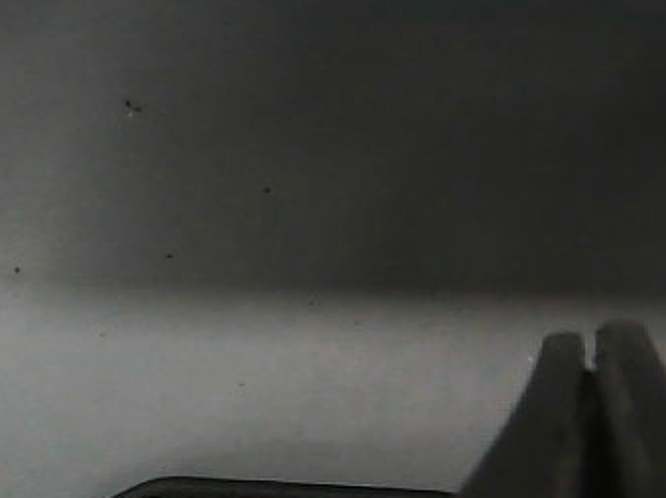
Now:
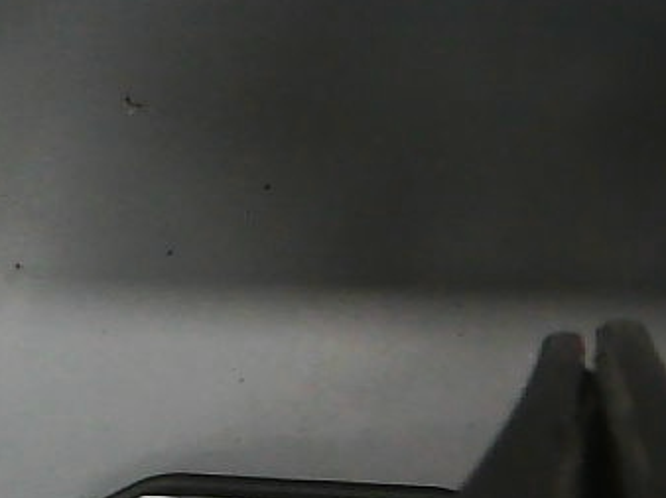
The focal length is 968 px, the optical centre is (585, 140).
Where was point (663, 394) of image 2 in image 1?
on the gripper
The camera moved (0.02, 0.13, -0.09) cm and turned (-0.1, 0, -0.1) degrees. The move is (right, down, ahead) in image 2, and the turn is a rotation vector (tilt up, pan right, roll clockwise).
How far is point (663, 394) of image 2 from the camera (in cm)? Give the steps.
In image 1: it moves with the camera, so can't triangulate
Depth ≈ 9.4 cm
